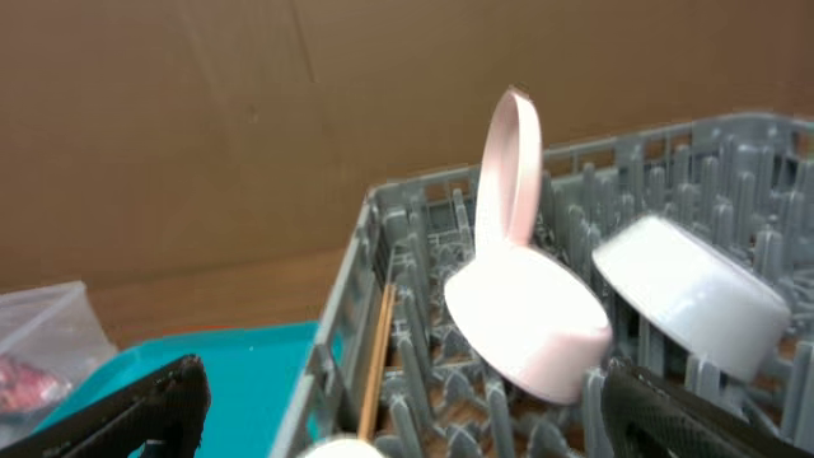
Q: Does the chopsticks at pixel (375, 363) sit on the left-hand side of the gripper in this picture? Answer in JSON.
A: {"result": true}
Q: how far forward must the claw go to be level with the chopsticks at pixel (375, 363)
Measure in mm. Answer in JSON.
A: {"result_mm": 205}
